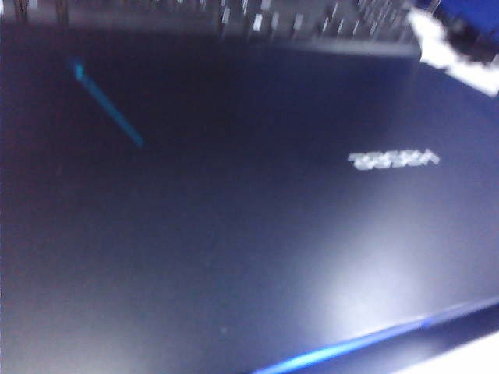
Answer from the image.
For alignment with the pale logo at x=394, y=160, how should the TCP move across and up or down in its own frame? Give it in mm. The in-plane displacement from the gripper axis to the pale logo at x=394, y=160 amounts to 105 millimetres to the right and 25 millimetres down.
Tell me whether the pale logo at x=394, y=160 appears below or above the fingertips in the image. The pale logo at x=394, y=160 appears above the fingertips in the image.
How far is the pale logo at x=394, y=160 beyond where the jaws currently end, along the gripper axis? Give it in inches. The fingertips would come level with the pale logo at x=394, y=160 after a forward move of 6.5 inches.
